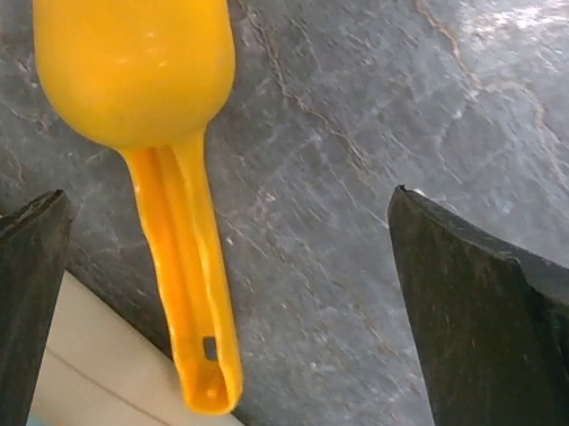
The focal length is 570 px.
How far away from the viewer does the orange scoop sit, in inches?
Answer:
6.1
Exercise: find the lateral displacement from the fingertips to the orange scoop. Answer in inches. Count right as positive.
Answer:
-1.0
